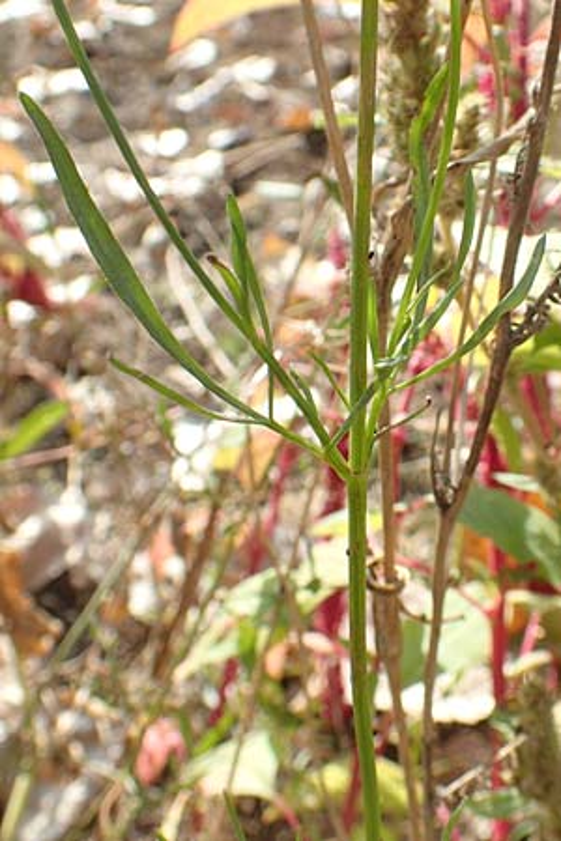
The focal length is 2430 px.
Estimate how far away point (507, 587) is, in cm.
54.3
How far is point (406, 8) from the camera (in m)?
0.43
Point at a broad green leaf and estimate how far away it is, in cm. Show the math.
Position in the image: (118, 258)
Opposite edges: (21, 98), (257, 419)
Apparent size = √((257 - 21)² + (419 - 98)²) = 398 px
Actual size ≈ 6.0 cm
Depth = focal length · actual size / apparent size = 2430 · 6.0 / 398 = 36.6 cm
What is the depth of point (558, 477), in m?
0.49
